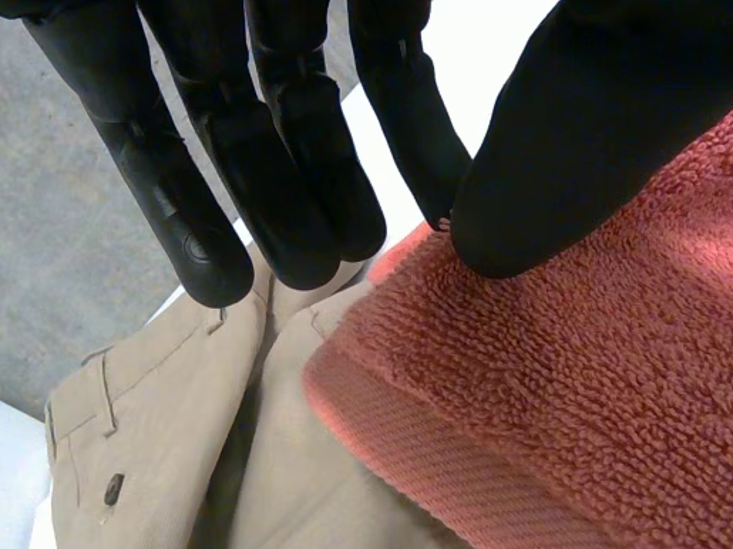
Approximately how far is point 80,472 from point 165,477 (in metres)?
0.159

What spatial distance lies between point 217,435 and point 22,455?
486 millimetres

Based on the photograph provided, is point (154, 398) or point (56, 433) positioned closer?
point (154, 398)

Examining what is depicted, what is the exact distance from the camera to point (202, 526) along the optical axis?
0.218m

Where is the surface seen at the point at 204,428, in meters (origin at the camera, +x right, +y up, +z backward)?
(-0.066, -0.063, -0.224)

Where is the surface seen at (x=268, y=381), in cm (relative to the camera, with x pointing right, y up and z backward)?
(-4.5, -5.0, -25.7)

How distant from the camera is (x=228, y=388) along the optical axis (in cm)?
23.6

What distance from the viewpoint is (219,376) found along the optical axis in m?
0.248

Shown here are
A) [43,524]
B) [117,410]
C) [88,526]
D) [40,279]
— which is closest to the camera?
[88,526]

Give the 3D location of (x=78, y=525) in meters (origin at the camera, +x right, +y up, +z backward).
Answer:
(-0.154, -0.135, -0.293)

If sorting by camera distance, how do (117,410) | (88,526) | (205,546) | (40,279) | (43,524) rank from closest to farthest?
(205,546) < (88,526) < (117,410) < (43,524) < (40,279)

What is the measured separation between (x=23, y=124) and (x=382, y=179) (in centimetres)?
40.6

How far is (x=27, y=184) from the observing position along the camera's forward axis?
0.600m

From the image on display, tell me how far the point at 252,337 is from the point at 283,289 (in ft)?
0.190

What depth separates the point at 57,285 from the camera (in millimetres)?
637

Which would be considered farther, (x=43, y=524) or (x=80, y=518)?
(x=43, y=524)

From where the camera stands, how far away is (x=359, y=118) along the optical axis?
1.938 ft

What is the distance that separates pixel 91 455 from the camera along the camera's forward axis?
0.344 meters

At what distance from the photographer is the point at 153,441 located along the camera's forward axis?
266 millimetres

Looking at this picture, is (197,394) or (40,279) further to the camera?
(40,279)

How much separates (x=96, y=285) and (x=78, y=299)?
2.5cm

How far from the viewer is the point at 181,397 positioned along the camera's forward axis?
0.272 meters

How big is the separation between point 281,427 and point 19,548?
392 mm
